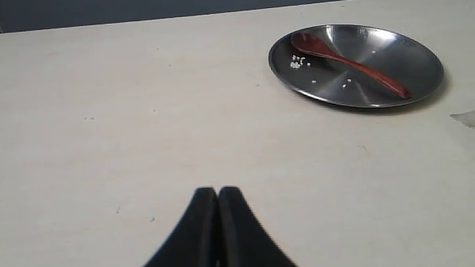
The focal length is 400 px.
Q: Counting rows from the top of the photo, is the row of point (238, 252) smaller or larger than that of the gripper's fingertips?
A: larger
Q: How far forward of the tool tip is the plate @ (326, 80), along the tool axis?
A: 354 millimetres
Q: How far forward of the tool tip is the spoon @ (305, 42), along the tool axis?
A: 425 millimetres
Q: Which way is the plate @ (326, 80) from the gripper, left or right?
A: right
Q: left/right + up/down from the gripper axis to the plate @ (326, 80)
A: 133 millimetres right, 60 millimetres down
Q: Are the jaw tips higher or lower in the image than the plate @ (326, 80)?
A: lower
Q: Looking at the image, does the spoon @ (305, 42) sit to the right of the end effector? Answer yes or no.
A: yes
